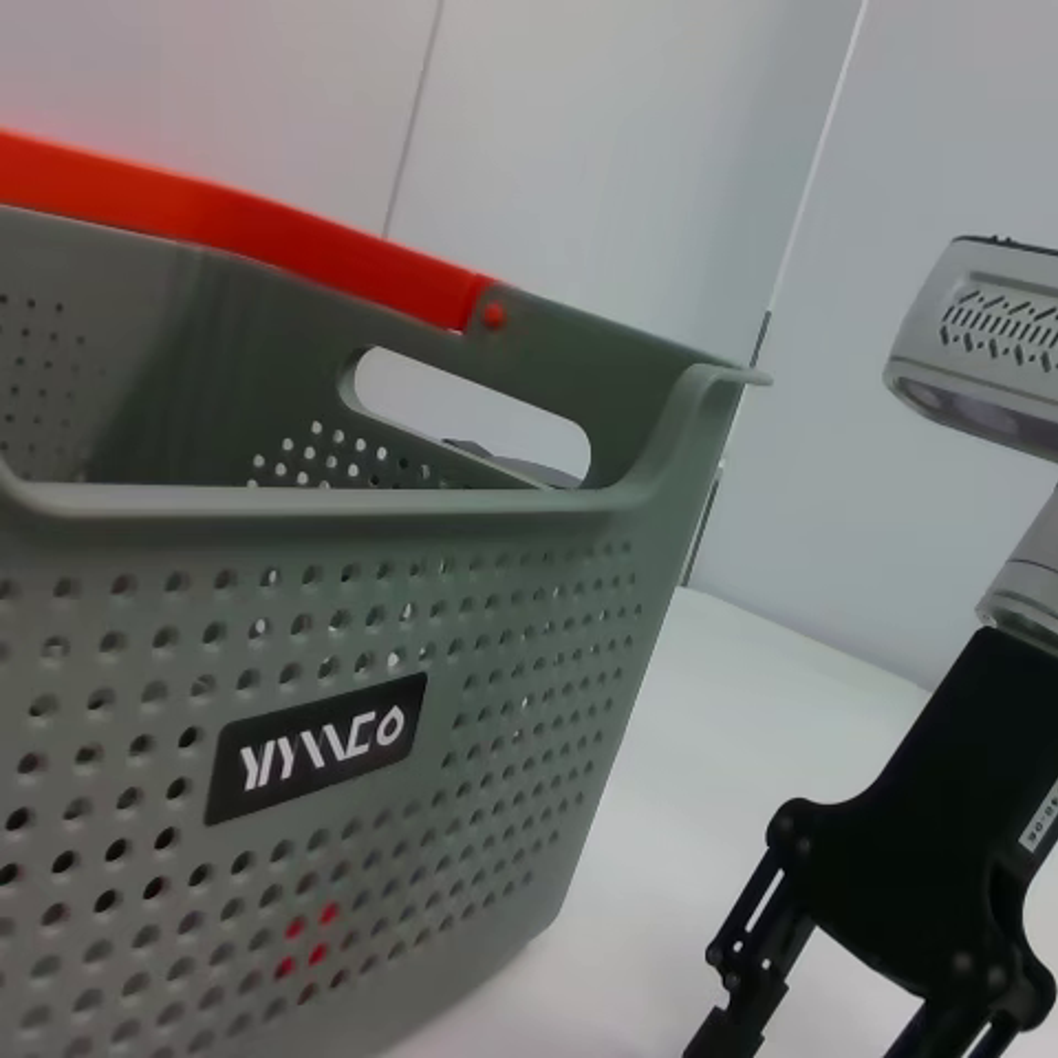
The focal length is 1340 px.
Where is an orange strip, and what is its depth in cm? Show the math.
Position in the image: (47, 177)
Edge pixels: (234, 252), (250, 195)
Apparent span = √((250 - 234)² + (252 - 195)²) = 59 px
Real span ≈ 2.2 cm
Depth = focal length · real span / apparent span = 1340 · 2.2 / 59 = 50.0 cm
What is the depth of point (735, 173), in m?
0.857
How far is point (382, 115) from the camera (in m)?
0.588
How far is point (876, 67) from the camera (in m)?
0.917
